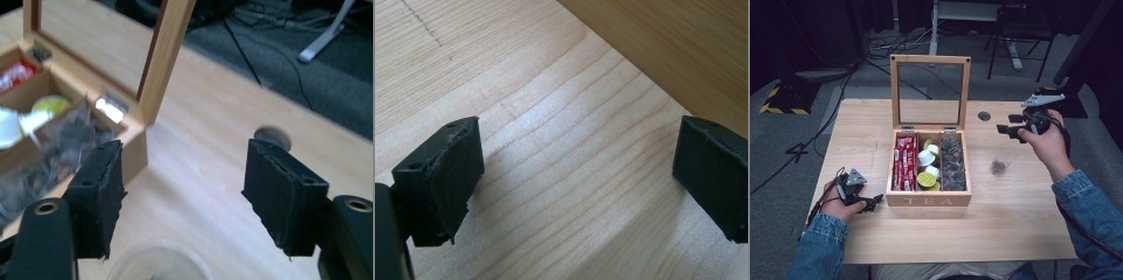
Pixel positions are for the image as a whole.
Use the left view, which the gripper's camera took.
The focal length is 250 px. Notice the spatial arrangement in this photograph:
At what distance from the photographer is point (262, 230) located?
0.278 metres

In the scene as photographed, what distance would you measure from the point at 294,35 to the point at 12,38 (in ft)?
5.566

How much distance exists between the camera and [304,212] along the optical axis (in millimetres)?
72

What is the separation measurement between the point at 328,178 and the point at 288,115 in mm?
101

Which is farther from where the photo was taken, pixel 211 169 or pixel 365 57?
pixel 365 57

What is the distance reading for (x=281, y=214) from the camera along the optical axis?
7.8 cm

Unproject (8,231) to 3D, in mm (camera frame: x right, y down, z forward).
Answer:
(-134, 69, 179)

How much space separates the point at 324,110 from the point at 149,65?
4.340 ft

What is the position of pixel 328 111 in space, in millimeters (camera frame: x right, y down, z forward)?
(703, -143, 1331)

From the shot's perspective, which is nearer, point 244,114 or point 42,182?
point 42,182

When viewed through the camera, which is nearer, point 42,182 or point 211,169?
point 42,182

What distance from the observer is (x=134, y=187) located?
291 mm

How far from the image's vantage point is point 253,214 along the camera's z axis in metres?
0.288

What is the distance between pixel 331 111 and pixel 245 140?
1185mm

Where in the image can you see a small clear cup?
(161, 262)

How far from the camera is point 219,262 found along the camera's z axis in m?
0.254

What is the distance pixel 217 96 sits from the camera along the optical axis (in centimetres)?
39.2

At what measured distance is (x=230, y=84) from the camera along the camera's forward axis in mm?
410
